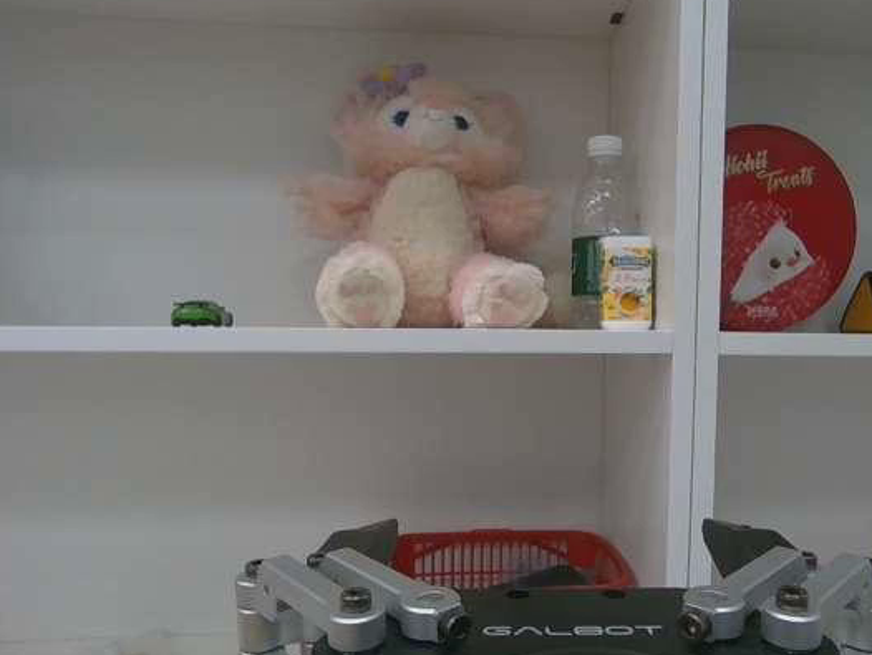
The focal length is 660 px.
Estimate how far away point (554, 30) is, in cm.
69.7
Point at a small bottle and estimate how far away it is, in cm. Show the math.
Position in the image: (602, 206)
Edges: (572, 231), (623, 232)
Size in pixels = sqrt((623 - 572)^2 + (232 - 231)^2) = 51 px
Actual size ≈ 4.7 cm
Depth = focal length * actual size / size in pixels = 660 * 4.7 / 51 = 60.8 cm
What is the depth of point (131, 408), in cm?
70.6
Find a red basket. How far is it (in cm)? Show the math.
Position in the image: (473, 559)
Edges: (515, 531), (515, 577)
Size in pixels = 577 - 531 = 46 px
Actual size ≈ 5.3 cm
Depth = focal length * actual size / size in pixels = 660 * 5.3 / 46 = 76.0 cm
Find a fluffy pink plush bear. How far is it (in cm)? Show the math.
Position in the image: (433, 214)
Edges: (294, 196), (546, 196)
Size in pixels = 546 - 294 = 252 px
Actual size ≈ 23.6 cm
Depth = focal length * actual size / size in pixels = 660 * 23.6 / 252 = 61.8 cm
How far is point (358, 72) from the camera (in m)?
0.701
